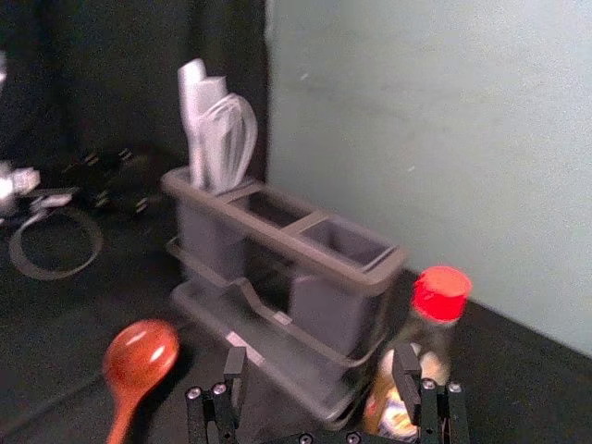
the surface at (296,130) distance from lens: 0.970 m
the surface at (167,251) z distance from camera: 0.525 m
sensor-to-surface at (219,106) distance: 0.321 m
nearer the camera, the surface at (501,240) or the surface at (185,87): The surface at (185,87)
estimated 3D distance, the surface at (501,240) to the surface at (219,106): 0.651 m
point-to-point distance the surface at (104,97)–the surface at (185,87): 0.565 m
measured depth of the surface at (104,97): 0.793 m
